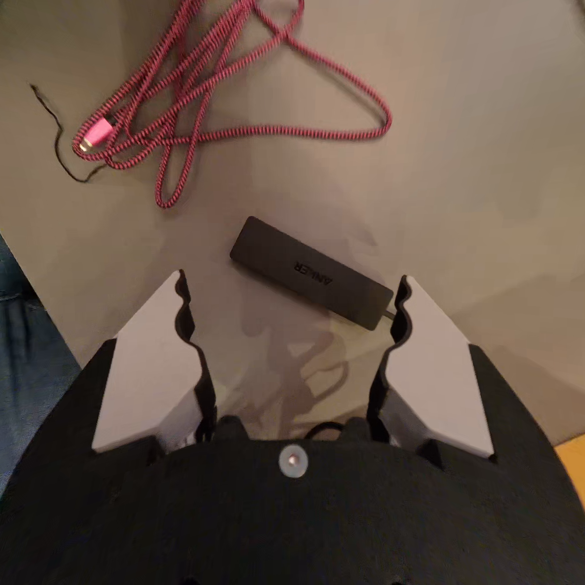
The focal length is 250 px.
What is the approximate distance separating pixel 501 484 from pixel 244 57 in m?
0.232

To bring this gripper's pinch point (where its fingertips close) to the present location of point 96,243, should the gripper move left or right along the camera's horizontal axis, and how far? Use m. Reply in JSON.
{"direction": "left", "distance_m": 0.135}

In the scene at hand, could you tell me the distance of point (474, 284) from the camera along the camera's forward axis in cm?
17.1

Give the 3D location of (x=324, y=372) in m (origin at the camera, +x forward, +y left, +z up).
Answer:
(0.175, -0.023, -0.057)

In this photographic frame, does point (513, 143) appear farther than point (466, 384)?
Yes

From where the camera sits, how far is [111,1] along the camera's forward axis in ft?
0.521

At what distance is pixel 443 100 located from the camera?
0.164 metres

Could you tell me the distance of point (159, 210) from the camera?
0.168m

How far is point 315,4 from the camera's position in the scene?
0.525 ft

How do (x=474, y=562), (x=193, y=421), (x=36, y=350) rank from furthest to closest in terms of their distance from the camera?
(x=36, y=350)
(x=193, y=421)
(x=474, y=562)

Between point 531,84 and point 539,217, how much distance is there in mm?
88

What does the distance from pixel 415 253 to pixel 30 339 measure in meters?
0.361

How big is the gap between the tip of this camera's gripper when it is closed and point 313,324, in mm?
45

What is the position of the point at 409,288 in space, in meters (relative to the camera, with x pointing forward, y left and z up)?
(0.112, -0.053, 0.002)

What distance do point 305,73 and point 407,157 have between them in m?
0.088

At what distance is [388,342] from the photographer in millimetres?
174

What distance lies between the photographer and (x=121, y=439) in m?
0.057

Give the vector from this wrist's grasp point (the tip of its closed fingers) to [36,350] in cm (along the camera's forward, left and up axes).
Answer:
(8.8, 25.2, -7.2)

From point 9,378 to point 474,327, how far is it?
396 millimetres

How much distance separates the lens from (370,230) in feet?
0.555

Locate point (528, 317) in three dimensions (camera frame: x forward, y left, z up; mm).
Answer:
(173, -166, -17)

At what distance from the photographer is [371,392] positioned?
0.165 meters

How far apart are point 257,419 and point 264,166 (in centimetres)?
17.7

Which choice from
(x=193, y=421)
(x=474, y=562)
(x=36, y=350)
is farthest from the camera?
(x=36, y=350)

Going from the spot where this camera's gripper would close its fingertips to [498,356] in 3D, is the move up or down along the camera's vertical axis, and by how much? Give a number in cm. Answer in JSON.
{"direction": "down", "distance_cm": 6.0}

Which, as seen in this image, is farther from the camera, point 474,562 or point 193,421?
point 193,421

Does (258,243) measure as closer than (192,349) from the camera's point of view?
No
